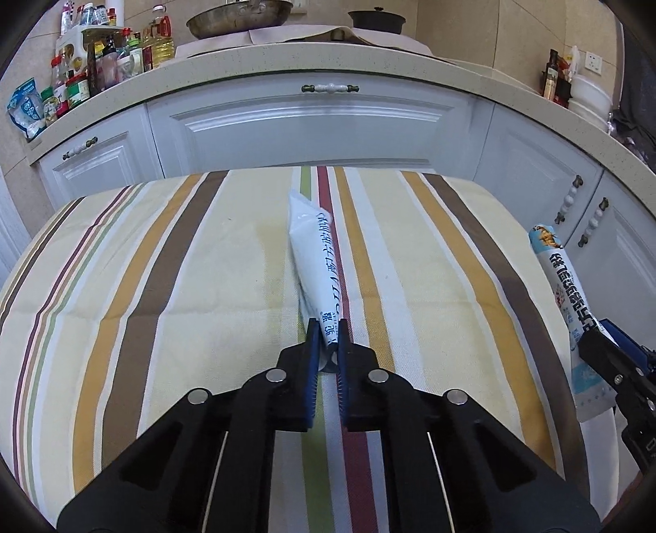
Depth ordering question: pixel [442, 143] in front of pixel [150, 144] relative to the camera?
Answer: Nope.
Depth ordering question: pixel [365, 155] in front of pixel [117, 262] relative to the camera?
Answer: Nope.
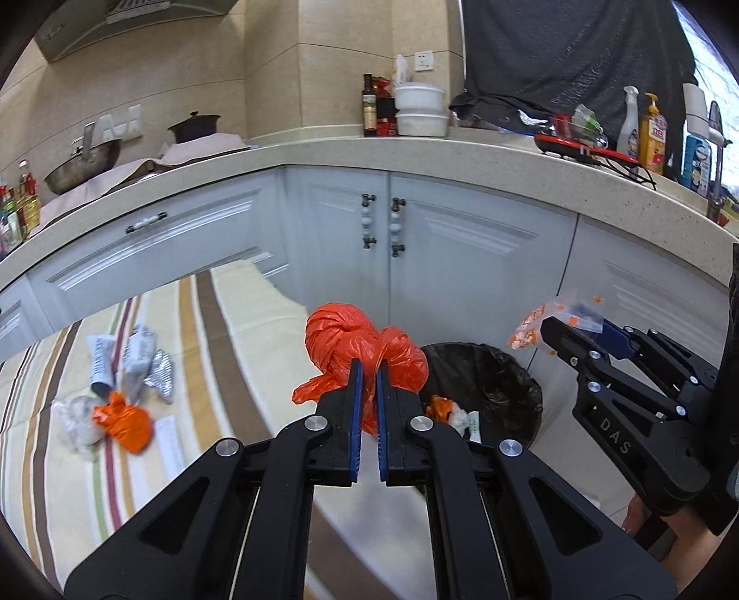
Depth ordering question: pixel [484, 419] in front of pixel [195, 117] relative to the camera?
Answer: Yep.
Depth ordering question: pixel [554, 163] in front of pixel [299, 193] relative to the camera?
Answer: Yep.
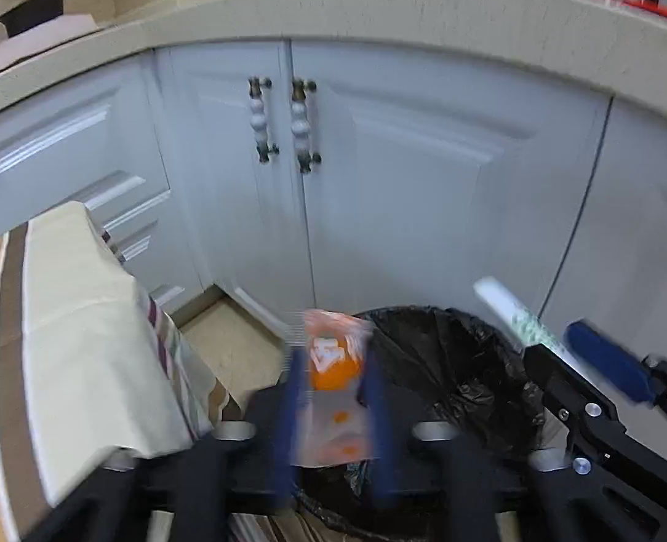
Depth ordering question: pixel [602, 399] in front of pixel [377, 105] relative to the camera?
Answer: Yep.
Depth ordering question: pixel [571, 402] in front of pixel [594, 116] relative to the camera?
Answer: Yep.
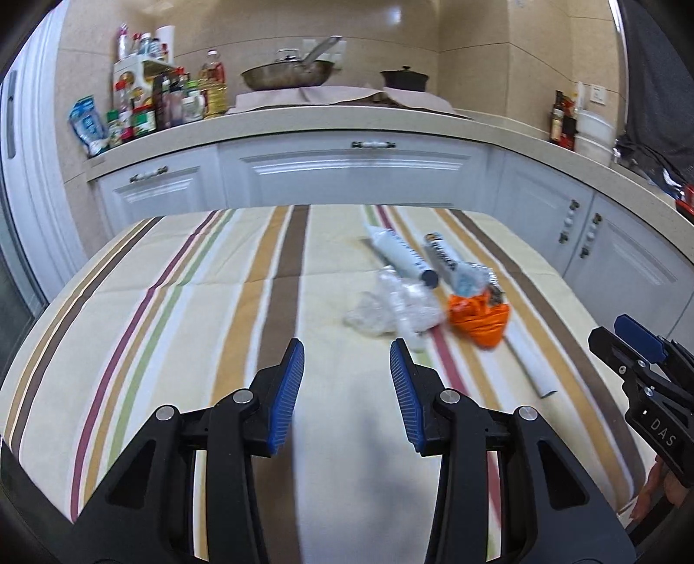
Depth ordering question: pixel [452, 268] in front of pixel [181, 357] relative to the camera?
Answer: Nope.
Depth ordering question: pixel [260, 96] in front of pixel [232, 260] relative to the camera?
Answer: Nope.
